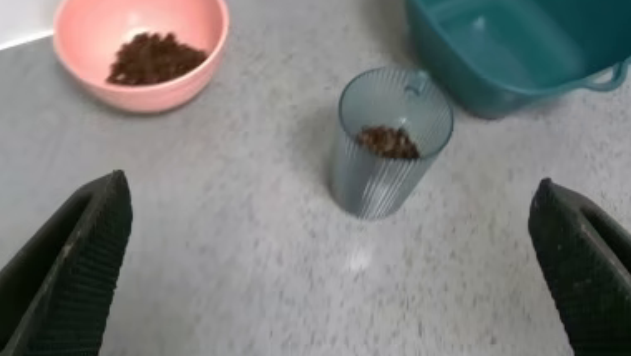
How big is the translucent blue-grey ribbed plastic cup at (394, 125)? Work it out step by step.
Actual size ≈ 12.1 cm
Endpoints: (384, 217), (401, 69)
Apparent size = √((401 - 384)² + (217 - 69)²) = 149 px
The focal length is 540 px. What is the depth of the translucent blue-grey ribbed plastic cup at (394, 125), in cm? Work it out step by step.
Distance = focal length · actual size / apparent size = 540 · 12.1 / 149 = 43.9 cm
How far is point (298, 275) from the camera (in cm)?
44.0
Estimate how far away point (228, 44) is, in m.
0.544
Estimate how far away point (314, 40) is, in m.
0.552
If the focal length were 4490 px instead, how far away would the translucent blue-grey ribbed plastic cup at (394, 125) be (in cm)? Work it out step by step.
Distance = focal length · actual size / apparent size = 4490 · 12.1 / 149 = 364.6 cm
